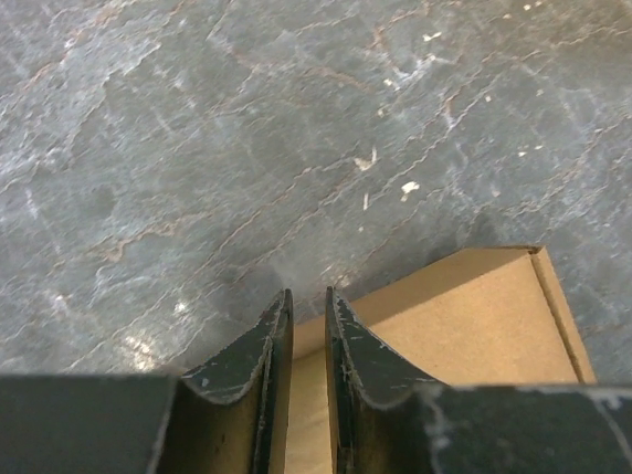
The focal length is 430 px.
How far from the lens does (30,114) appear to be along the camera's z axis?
0.177 meters

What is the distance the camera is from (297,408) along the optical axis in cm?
16.1

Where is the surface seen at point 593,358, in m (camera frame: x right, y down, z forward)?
(0.145, 0.063, 0.223)

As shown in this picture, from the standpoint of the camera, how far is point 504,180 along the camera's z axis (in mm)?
218

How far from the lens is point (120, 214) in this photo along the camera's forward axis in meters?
0.181

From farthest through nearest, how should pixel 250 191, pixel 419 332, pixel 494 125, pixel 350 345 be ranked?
1. pixel 494 125
2. pixel 250 191
3. pixel 419 332
4. pixel 350 345

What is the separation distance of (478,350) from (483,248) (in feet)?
0.175

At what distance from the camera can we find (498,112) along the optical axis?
0.220 metres

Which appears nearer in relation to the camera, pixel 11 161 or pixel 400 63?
pixel 11 161

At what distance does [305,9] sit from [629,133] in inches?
7.28

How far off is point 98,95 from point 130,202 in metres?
0.047

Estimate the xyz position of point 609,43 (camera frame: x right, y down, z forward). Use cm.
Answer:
(15.9, -10.5, 23.6)

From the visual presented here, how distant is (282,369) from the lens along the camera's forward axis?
95 mm

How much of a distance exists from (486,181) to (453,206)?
0.022 meters

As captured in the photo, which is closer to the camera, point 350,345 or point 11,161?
point 350,345

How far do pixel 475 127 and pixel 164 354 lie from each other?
181 mm

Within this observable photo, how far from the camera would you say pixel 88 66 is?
0.182 m

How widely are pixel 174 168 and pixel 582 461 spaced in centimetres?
18.2

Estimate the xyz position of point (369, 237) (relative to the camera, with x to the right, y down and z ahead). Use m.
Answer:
(0.025, 0.000, 0.202)

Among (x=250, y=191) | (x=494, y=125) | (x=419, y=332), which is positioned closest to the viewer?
(x=419, y=332)

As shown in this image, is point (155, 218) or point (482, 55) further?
point (482, 55)

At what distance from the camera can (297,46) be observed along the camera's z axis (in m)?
0.201

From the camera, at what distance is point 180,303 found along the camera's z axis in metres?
0.184
